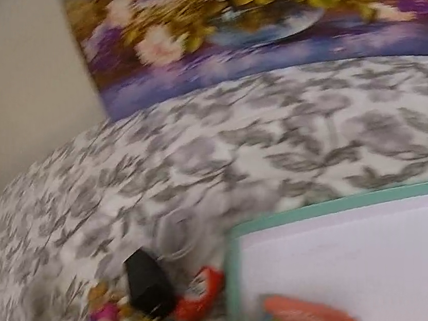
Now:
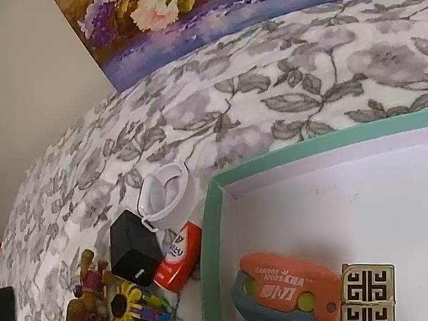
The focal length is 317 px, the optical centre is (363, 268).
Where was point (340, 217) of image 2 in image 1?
[346, 268]
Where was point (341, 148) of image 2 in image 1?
[347, 211]
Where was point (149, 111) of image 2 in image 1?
[149, 148]
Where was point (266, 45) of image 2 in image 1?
[266, 100]
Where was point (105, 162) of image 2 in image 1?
[102, 193]
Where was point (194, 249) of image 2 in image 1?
[214, 290]
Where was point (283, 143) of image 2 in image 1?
[290, 201]
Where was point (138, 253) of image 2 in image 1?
[159, 291]
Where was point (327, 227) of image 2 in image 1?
[335, 277]
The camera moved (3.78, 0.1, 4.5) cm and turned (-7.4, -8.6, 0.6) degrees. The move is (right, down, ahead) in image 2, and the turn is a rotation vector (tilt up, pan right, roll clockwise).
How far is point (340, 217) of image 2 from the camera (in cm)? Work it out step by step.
Match in image 1: (346, 268)
Lens distortion: small
With the camera's turn undone = (346, 268) rotated by (7.4, 8.6, -0.6) degrees = (394, 227)
Parallax in x = 394 - 340 = 54 px
Pixels from centre = 394 - 363 = 31 px
Depth = (focal length × move right - pixels from centre × move ahead) / parallax = (317 × 3.78 - 31 × 4.5) / 54 = (1198.26 - 139.5) / 54 = 1058.76 / 54 = 19.6 cm
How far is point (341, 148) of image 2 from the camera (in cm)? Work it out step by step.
Match in image 1: (347, 211)
Lens distortion: too large to triangulate
Depth ≈ 19.9 cm
